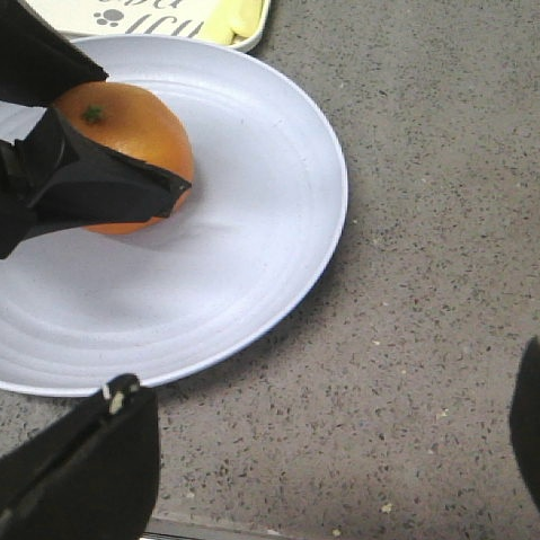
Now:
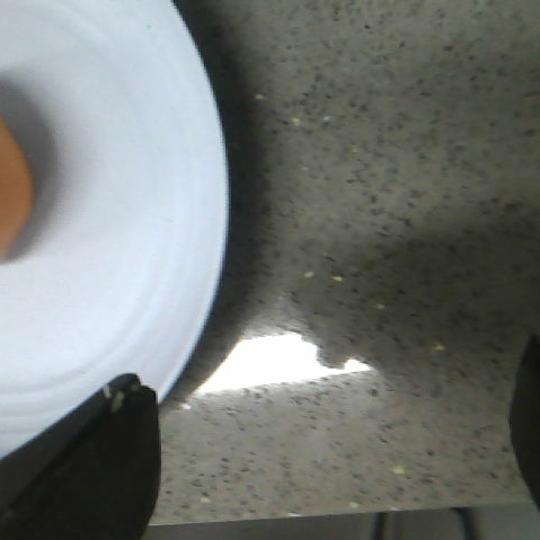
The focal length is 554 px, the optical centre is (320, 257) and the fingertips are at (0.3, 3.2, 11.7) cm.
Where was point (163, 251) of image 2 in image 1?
[249, 283]
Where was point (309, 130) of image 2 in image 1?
[382, 249]
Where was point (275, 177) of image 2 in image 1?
[350, 268]
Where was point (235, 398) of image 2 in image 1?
[258, 409]
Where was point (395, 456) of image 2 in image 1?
[385, 496]
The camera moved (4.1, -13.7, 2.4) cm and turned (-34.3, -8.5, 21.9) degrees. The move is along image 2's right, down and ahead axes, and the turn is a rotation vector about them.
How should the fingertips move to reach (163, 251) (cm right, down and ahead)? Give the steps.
Same point in image 1: (249, 283)
Lens distortion: small
With the camera's turn undone = (249, 283) rotated by (34.3, 8.5, -21.9) degrees = (274, -60)
Shift in y = -60 - 251 = -311 px
Pixels from centre = -60 - 257 = -317 px
Depth = (focal length * move down - pixels from centre * move ahead) / shift = (554 * (-13.7) - (-317) * 2.4) / (-311) = (-7589.8 - (-760.8)) / (-311) = -6829 / (-311) = 22.0 cm
Right of the camera = (x - centre x) * depth / focal length = (163 - 320) * 22.0 / 554 = -6.2 cm
Down from the camera = (y - centre y) * depth / focal length = (251 - 257) * 22.0 / 554 = -0.2 cm
Offset = (right, down, depth) - fingertips = (-6.2, -0.2, 22.0) - (0.3, 3.2, 11.7) = (-6.5, -3.4, 10.3) cm
Between the fingers? no
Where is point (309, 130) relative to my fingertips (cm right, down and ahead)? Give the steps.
Same point in image 1: (382, 249)
Lens distortion: small
With the camera's turn undone = (382, 249) rotated by (34.3, 8.5, -21.9) degrees = (407, -182)
Shift in y = -182 - 130 = -312 px
Pixels from centre = -182 - 257 = -439 px
Depth = (focal length * move down - pixels from centre * move ahead) / shift = (554 * (-13.7) - (-439) * 2.4) / (-312) = (-7589.8 - (-1053.6)) / (-312) = -6536.2 / (-312) = 20.9 cm
Right of the camera = (x - centre x) * depth / focal length = (309 - 320) * 20.9 / 554 = -0.4 cm
Down from the camera = (y - centre y) * depth / focal length = (130 - 257) * 20.9 / 554 = -4.8 cm
Offset = (right, down, depth) - fingertips = (-0.4, -4.8, 20.9) - (0.3, 3.2, 11.7) = (-0.7, -8.0, 9.2) cm
Between the fingers? no
